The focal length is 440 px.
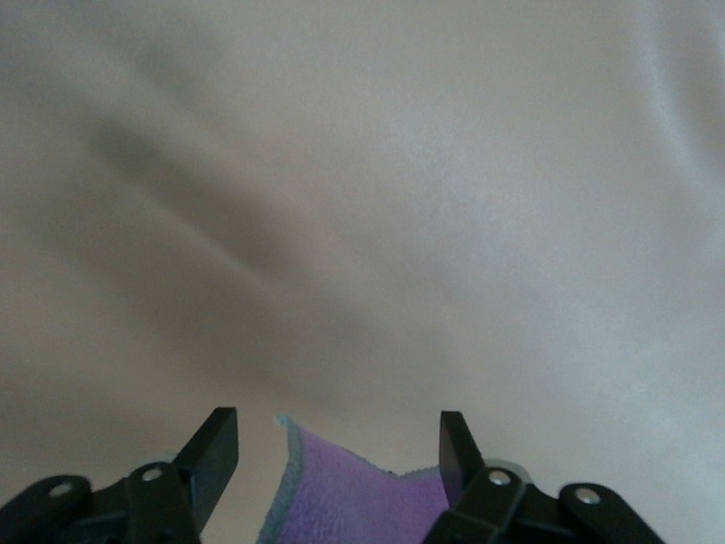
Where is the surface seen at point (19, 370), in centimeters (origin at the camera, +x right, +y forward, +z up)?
(-27.8, 35.0, -7.5)

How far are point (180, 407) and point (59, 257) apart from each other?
16.3 centimetres

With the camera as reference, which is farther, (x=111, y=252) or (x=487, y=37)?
(x=111, y=252)

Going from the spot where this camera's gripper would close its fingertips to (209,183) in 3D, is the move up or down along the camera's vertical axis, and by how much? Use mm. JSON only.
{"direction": "up", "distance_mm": 128}

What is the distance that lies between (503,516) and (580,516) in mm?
17

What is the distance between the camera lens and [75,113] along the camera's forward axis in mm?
273

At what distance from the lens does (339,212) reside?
13.10 inches

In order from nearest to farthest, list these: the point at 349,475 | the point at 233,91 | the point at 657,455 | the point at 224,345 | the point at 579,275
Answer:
the point at 349,475
the point at 233,91
the point at 224,345
the point at 579,275
the point at 657,455

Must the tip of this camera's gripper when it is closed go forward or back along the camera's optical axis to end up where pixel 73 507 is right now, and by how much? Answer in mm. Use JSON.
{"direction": "back", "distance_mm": 64}

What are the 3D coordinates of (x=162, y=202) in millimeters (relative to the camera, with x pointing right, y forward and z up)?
(-143, 307, 52)

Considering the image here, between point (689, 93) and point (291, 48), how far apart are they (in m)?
0.297

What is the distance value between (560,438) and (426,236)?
0.312 meters

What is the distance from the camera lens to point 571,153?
339mm

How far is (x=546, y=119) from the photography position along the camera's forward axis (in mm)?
324

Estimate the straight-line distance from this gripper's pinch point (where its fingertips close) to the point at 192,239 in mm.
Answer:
218

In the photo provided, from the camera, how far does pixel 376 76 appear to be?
0.292 meters

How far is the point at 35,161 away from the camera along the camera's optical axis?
282 millimetres

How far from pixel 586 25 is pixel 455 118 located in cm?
10.5

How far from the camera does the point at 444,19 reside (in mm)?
283

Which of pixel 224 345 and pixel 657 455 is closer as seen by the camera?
pixel 224 345

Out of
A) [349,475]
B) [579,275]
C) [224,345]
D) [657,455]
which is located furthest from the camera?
[657,455]

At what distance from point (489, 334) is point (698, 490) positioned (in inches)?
18.16

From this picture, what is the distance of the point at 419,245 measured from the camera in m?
0.356

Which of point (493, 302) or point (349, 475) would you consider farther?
point (493, 302)

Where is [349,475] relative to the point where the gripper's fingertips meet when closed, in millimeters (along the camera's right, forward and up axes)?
(5, -18, -4)

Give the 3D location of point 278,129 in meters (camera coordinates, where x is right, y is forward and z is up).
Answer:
(-0.060, 0.298, 0.100)

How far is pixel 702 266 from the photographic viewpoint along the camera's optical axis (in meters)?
0.414
